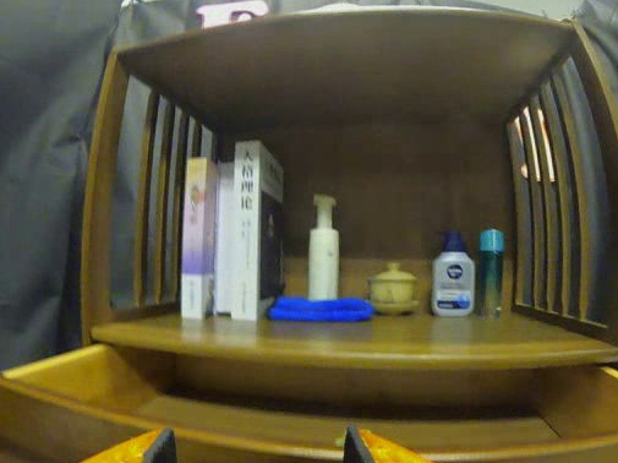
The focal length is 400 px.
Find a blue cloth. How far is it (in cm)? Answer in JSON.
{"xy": [321, 308], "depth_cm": 52.7}
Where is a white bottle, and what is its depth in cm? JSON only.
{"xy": [453, 276], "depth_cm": 54.6}
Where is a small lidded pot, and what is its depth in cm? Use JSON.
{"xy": [394, 290], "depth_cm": 56.8}
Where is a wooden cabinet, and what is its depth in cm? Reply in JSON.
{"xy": [356, 65], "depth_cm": 45.4}
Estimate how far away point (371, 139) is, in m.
0.669
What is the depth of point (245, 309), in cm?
53.1
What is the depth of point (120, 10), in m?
1.233
